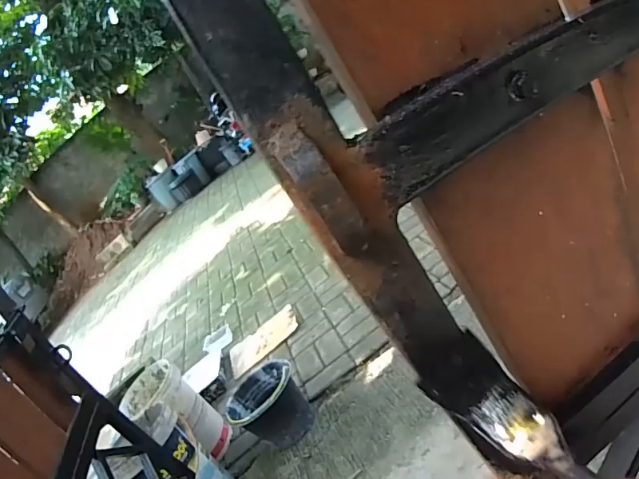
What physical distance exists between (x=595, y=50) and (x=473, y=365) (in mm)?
205

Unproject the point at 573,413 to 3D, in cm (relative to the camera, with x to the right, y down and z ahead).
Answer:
(20.5, 14.4, 34.8)

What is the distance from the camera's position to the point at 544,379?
33.7 cm

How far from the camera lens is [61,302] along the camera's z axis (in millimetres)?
8979

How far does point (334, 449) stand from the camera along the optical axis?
1.329m

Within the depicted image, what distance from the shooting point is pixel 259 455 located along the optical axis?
5.187 feet

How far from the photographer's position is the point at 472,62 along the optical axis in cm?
25.0

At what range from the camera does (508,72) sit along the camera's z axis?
237 mm

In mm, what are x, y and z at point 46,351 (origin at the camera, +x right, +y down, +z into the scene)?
(-681, 237, 1039)

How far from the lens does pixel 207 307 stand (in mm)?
3152

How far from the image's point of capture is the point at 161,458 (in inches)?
50.40

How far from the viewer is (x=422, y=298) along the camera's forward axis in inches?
10.32

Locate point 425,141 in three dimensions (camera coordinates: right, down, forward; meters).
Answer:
(0.051, -0.049, 0.236)
